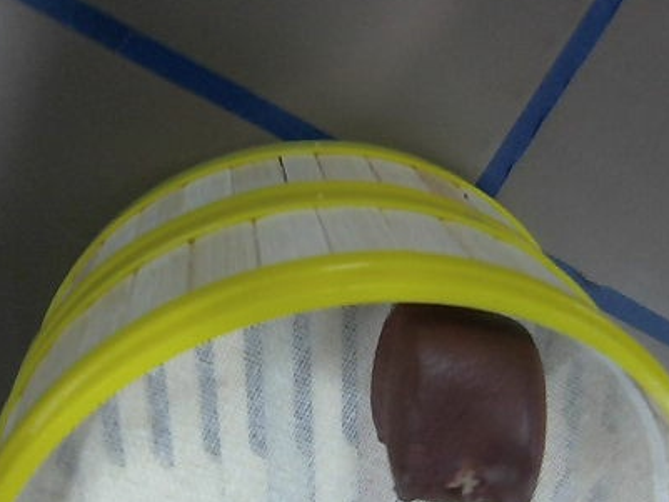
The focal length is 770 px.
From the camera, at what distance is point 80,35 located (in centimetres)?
26.3

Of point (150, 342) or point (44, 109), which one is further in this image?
point (44, 109)

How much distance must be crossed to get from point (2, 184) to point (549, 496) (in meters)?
0.217

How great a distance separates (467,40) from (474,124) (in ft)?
0.100

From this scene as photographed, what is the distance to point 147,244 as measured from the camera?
0.224 meters

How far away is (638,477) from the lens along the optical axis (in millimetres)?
244

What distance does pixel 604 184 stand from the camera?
0.309 metres

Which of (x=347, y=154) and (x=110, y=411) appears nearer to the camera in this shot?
(x=110, y=411)

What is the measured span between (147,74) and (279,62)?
4.6 centimetres

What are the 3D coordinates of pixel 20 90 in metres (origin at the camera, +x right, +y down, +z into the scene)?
(-0.108, -0.055, 0.267)

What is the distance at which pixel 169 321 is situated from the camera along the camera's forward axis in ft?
0.569

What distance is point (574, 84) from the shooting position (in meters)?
0.292

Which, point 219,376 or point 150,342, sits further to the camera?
point 219,376

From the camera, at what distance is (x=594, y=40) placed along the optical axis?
0.944 ft

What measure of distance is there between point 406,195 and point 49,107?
0.432 ft

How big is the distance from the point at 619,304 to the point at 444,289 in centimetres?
18.3

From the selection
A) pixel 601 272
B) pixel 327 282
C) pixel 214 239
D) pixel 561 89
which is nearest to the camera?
pixel 327 282

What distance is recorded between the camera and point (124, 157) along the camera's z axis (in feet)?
0.918

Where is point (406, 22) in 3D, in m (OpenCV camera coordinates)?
(0.025, -0.081, 0.276)

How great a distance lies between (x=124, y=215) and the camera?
27.1cm

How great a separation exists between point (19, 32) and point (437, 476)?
19.7 cm

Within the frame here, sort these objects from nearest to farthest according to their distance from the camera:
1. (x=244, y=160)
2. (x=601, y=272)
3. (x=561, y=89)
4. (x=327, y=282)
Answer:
(x=327, y=282)
(x=244, y=160)
(x=561, y=89)
(x=601, y=272)

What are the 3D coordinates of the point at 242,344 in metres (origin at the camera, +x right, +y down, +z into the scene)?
(-0.025, 0.026, 0.213)
